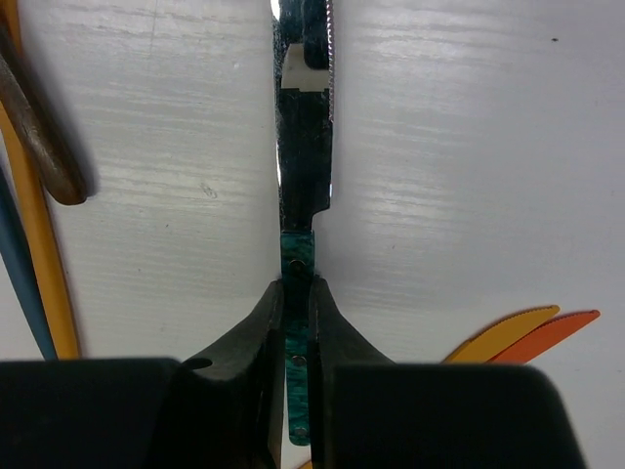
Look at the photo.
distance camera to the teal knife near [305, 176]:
12.2 centimetres.
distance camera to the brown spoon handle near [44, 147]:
11.8 centimetres.
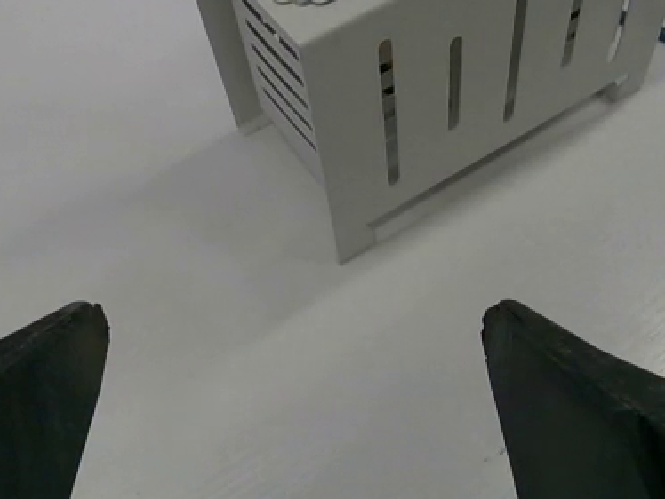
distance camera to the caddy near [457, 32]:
25.3 centimetres.
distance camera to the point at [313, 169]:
33.1 centimetres.
